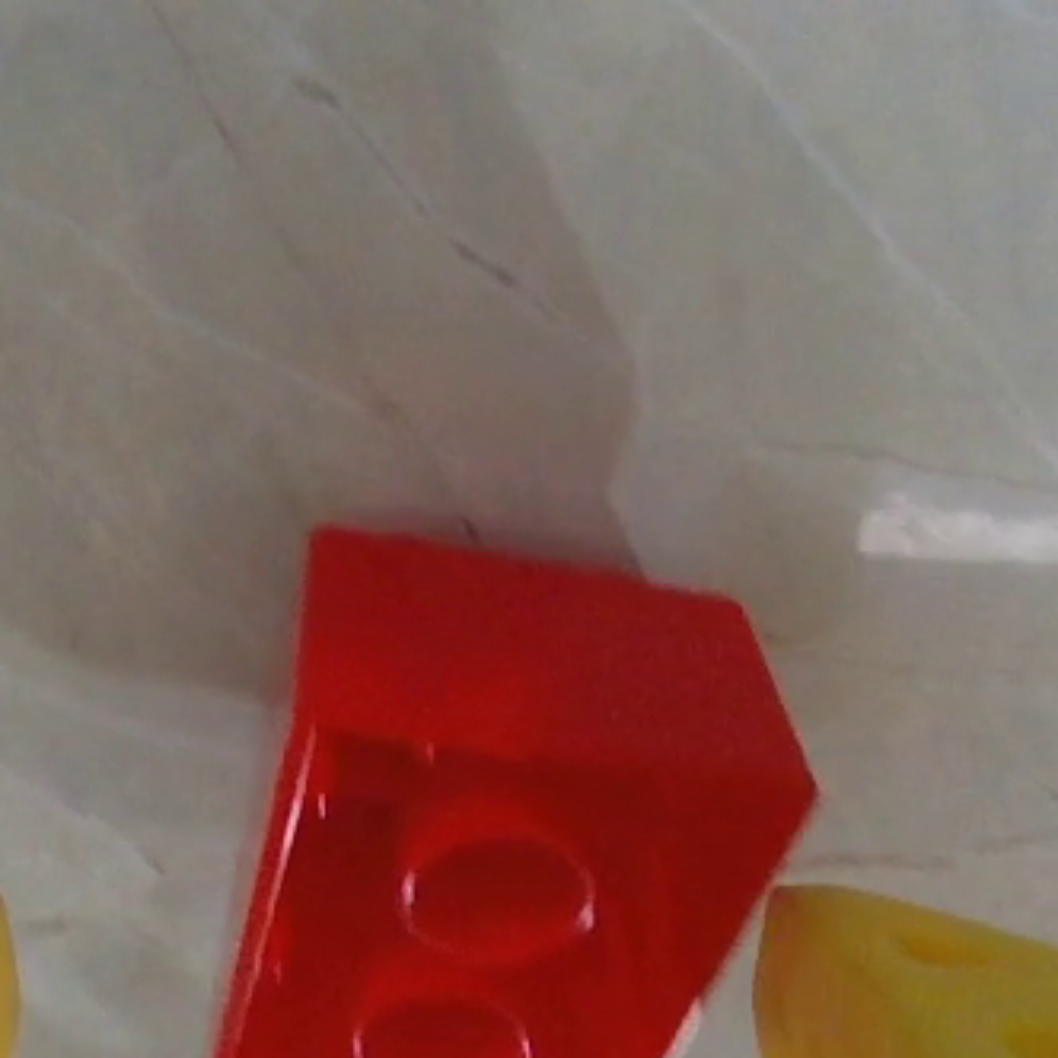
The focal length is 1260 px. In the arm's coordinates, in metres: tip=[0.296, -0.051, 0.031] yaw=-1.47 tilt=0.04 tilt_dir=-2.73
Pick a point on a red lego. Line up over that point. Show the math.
Red lego: at (492, 874)
Spot straight below the gripper: (387, 952)
Error right in the image: about 0.007 m
Error up in the image: about 0.018 m
Image right, in the arm's axes = (cos(yaw), sin(yaw)) = (cos(-1.47), sin(-1.47)) = (0.101, -0.995)
Image up, in the arm's axes = (-sin(yaw), cos(yaw)) = (0.995, 0.101)
Move = error right * image right + error up * image up = 0.007 * (0.101, -0.995) + 0.018 * (0.995, 0.101) = (0.019, -0.005) m
New position = tip + move = (0.296, -0.051) + (0.019, -0.005) = (0.315, -0.056) m
Distance to move = sqrt(0.019^2 + (-0.005)^2) = 0.01965 m
Lined up to begin with (within 0.02 m)? 0.01965 < 0.02, so yes
